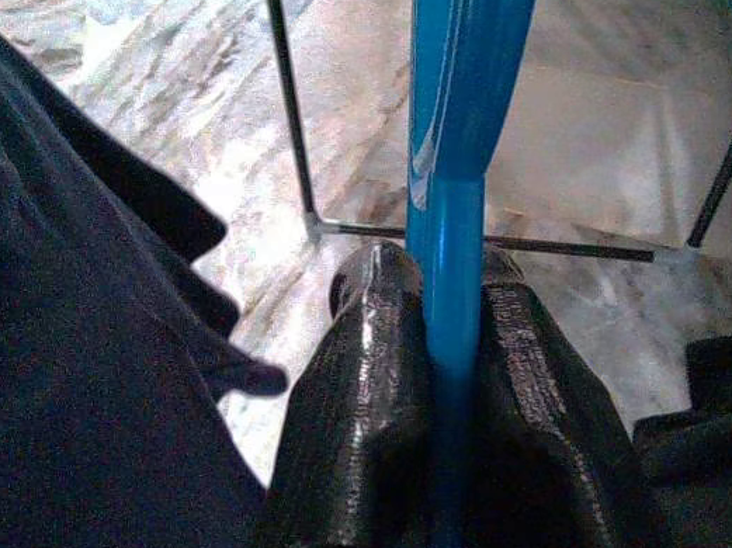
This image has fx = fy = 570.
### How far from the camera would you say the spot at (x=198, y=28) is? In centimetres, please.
Roughly 112.8cm

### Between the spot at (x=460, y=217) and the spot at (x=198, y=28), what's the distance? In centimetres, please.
Roughly 121.5cm

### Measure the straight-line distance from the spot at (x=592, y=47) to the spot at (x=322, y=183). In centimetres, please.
Roughly 53.3cm

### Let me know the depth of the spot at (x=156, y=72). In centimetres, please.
Roughly 109.7cm

